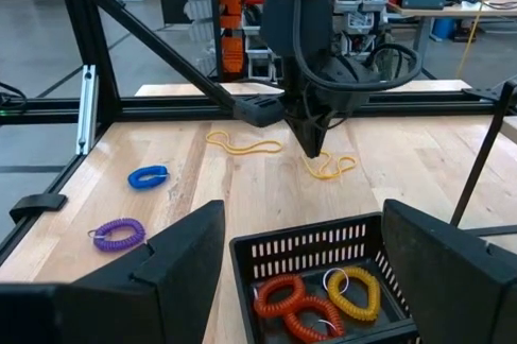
[INFO] the black basket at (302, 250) along-axis offset from fingertips (centimetres): 18
[INFO] gap fingertips the orange-red coil at (271, 310) (centimetres): 21
